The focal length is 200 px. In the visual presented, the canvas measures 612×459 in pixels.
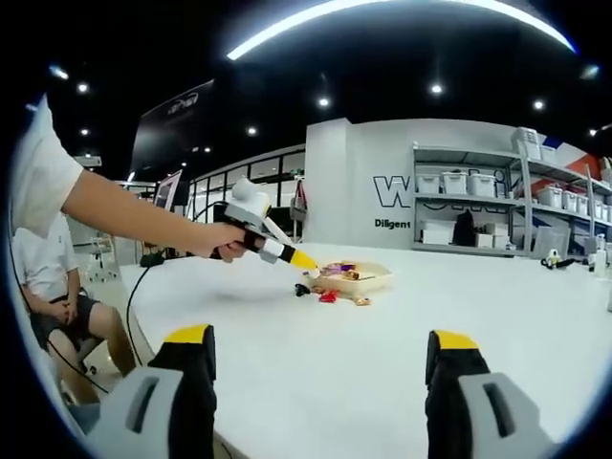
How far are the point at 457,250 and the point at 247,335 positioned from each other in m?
2.207

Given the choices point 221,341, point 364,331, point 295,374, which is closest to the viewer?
point 295,374

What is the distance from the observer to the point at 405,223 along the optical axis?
255.9cm

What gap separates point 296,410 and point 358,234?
9.327 ft

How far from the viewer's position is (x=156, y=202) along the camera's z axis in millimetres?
788

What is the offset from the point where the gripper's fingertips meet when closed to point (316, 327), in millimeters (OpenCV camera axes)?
(-13, 64, 128)

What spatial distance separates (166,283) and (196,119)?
25.71 inches

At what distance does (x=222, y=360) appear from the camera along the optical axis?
0.538ft

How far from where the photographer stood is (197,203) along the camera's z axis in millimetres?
4865

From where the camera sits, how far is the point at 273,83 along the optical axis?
2.117m

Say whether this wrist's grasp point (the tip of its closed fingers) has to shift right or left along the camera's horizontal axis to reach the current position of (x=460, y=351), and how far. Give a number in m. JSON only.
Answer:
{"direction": "right", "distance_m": 0.057}

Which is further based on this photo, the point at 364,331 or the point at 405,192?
the point at 405,192

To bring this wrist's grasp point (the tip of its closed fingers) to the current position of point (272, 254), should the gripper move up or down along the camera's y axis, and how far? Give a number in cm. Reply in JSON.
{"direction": "up", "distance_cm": 3.1}

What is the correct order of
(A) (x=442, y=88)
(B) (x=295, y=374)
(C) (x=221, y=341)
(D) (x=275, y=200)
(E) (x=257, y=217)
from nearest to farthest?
(B) (x=295, y=374) → (C) (x=221, y=341) → (E) (x=257, y=217) → (A) (x=442, y=88) → (D) (x=275, y=200)

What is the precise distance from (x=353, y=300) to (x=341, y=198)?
2.448 m

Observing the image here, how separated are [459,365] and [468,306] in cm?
32.0

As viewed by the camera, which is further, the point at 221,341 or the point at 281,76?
the point at 281,76

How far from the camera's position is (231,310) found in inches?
11.34

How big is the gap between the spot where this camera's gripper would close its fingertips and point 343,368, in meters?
0.084

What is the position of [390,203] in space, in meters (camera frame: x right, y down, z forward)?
(1.008, -0.505, 2.640)

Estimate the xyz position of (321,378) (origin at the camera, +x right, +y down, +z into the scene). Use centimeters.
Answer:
(0.3, 12.7, 15.3)

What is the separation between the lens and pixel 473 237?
6.126 feet

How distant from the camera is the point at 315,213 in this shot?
9.469ft

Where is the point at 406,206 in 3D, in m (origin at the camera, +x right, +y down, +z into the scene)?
(1.211, -0.457, 2.534)

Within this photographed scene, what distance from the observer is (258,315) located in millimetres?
283

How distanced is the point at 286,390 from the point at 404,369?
114 millimetres

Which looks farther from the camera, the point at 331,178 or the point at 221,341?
the point at 331,178
